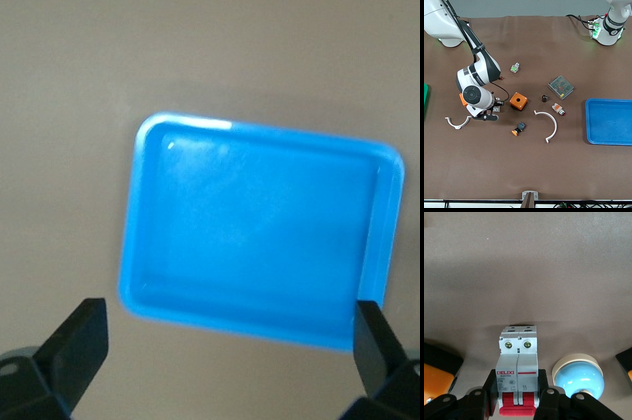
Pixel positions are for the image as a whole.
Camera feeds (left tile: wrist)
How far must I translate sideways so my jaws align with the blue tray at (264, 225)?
2.0 cm to the right
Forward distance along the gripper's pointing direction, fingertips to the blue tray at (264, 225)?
approx. 38.5 cm
